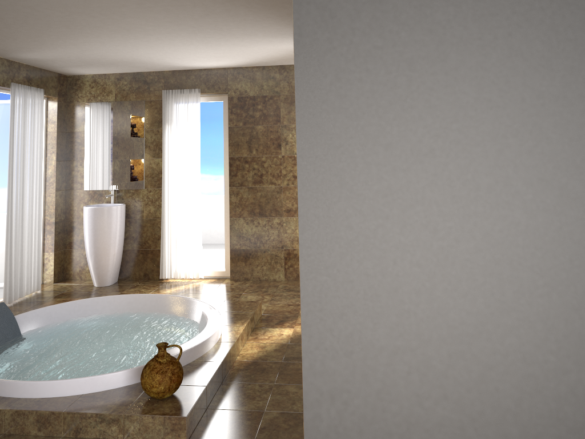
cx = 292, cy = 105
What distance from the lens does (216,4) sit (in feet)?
11.5

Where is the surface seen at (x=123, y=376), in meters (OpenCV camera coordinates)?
(-0.98, 1.56, 2.85)

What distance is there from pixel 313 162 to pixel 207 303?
275cm

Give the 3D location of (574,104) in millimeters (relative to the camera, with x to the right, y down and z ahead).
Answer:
(1038, -6, 1818)

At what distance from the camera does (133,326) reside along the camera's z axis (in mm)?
4008

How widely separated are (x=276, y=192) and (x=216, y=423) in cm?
318

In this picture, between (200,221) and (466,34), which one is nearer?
(466,34)

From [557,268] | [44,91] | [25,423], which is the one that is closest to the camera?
[557,268]

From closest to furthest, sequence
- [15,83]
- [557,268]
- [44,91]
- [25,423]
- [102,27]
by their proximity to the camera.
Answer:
[557,268]
[25,423]
[102,27]
[15,83]
[44,91]

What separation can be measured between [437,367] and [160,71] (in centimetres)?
498

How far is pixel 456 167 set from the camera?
1.85 metres

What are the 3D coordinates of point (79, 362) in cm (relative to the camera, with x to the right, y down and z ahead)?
(-142, 171, 330)

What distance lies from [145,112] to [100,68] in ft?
2.44

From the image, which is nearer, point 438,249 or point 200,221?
point 438,249

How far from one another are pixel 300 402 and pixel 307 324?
1.34 m

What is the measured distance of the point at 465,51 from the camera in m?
1.89

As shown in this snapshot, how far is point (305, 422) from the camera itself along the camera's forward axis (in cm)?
183

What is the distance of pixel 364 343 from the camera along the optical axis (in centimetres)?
183

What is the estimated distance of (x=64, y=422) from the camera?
2.57m

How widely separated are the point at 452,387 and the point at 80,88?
18.4 feet

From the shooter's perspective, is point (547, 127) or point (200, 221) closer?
point (547, 127)

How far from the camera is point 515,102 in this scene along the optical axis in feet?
6.05

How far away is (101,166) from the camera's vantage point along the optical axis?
19.8 feet
